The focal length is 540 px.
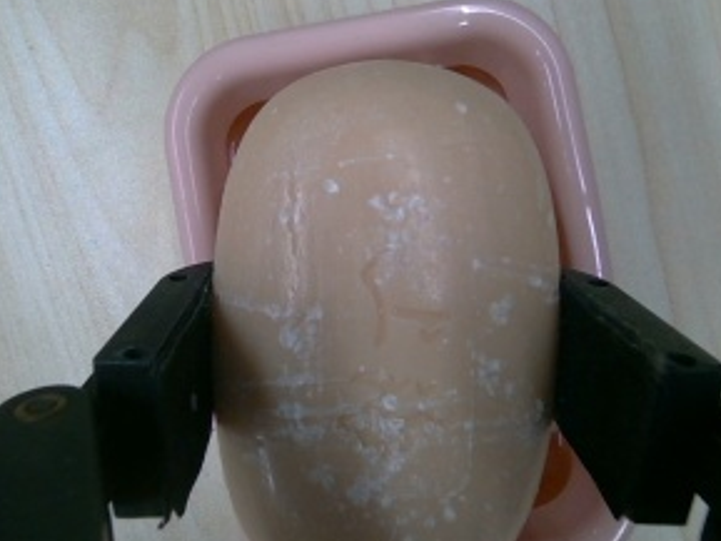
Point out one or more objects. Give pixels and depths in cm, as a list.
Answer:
- pink soap dish (360, 23): 11.0 cm
- beige oval soap bar (385, 270): 7.4 cm

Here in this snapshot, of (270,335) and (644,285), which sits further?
(644,285)

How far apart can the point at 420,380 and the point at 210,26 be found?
11.3 centimetres

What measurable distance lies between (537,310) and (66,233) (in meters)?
0.119

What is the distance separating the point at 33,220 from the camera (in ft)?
0.452

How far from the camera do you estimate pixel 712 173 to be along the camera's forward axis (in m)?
0.149

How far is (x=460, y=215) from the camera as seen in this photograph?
2.99 inches

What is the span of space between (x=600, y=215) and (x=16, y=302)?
0.145 m

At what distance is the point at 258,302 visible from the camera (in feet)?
0.253

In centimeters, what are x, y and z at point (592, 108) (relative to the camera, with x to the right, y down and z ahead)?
(6.1, -4.3, 14.6)

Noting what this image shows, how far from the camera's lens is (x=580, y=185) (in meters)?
0.114

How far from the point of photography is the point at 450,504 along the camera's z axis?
0.075m

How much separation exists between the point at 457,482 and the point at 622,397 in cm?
2.5

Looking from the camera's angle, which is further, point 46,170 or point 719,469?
point 46,170

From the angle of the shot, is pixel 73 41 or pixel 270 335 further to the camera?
pixel 73 41

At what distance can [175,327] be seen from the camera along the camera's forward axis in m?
0.073

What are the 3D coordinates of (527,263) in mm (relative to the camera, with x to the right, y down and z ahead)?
(24, -1, 82)

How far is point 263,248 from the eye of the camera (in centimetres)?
7.7
